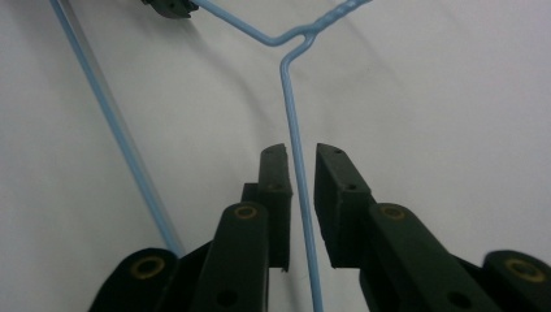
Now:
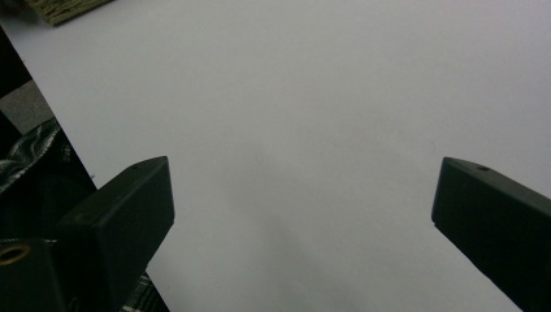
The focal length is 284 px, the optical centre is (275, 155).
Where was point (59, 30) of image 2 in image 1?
out of view
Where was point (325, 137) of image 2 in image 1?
[176, 207]
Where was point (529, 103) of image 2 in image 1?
[460, 226]
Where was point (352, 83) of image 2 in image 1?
[249, 126]
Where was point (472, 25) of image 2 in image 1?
[452, 72]
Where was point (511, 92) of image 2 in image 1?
[447, 203]
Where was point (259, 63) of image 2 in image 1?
[131, 47]
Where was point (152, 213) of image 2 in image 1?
on the gripper
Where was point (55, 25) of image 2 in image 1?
out of view
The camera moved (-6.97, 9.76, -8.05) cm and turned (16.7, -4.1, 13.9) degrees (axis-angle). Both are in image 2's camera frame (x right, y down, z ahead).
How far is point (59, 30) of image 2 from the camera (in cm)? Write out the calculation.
Same point in image 1: out of view, so can't triangulate
Estimated depth ≈ 33.1 cm
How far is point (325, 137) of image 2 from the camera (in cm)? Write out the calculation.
Same point in image 1: (176, 207)
Lens distortion: small
Corrected for the turn = (176, 207) rotated by (-16.7, 4.1, -13.9) degrees = (216, 320)
Shift in y = 320 − 137 = 183 px
Pixels from centre = 320 − 155 = 165 px
Depth = (focal length × move down − pixels from centre × move ahead) ÷ shift = (284 × 9.76 − 165 × (-8.05)) ÷ 183 = (2771.84 − (-1328.25)) ÷ 183 = 4100.09 ÷ 183 = 22.4 cm
